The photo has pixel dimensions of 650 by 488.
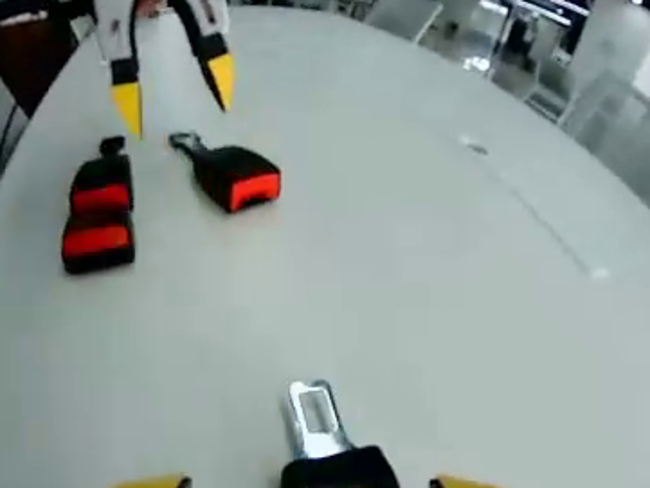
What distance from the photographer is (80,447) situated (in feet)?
0.456

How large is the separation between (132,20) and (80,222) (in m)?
0.158

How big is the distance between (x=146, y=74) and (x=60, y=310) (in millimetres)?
514

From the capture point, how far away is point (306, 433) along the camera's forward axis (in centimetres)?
16.8

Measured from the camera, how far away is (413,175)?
0.413 m

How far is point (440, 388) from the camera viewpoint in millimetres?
213

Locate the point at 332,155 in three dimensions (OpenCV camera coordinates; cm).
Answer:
(0.9, -9.6, 40.5)

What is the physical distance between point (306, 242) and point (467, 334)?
135 millimetres

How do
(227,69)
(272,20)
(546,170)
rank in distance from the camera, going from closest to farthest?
(227,69)
(546,170)
(272,20)

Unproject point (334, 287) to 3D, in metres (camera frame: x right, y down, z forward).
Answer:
(0.006, 0.029, 0.258)

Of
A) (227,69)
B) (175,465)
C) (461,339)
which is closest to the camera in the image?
(175,465)

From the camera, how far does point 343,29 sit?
1.266 metres

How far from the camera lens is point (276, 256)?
10.60 inches

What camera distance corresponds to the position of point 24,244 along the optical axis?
231mm

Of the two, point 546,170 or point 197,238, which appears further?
point 546,170

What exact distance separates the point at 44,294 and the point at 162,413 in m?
0.124

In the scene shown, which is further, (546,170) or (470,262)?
(546,170)

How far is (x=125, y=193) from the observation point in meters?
0.251

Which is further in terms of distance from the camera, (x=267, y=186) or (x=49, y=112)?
(x=49, y=112)

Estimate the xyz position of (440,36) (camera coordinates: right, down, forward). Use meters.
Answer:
(1.692, -3.070, 4.801)

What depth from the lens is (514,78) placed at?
4.250 meters

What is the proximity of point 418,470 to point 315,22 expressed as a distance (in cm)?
151.7

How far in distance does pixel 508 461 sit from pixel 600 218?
0.508 m
